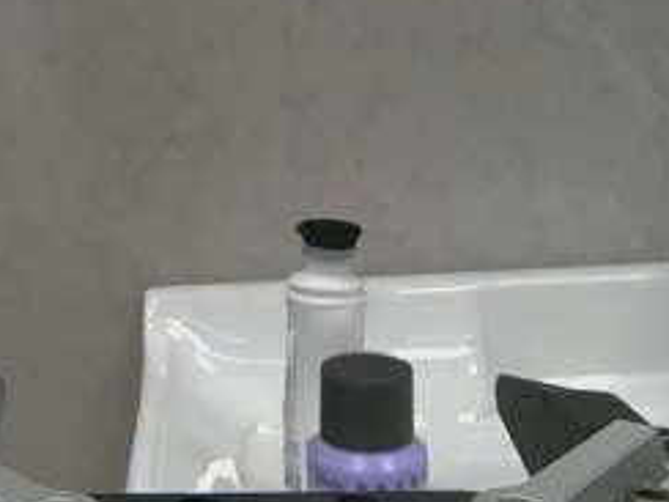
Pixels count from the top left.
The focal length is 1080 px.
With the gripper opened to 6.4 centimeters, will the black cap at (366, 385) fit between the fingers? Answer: yes
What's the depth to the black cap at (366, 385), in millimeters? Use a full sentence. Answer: Looking through the camera, the black cap at (366, 385) is about 381 millimeters away.
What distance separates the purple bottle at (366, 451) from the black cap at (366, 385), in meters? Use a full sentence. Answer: In the real scene, the purple bottle at (366, 451) and the black cap at (366, 385) are separated by 0.024 meters, point to point.
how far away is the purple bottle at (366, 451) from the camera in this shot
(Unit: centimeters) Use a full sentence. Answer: Seen from the camera, the purple bottle at (366, 451) lies at a depth of 38.3 centimeters.
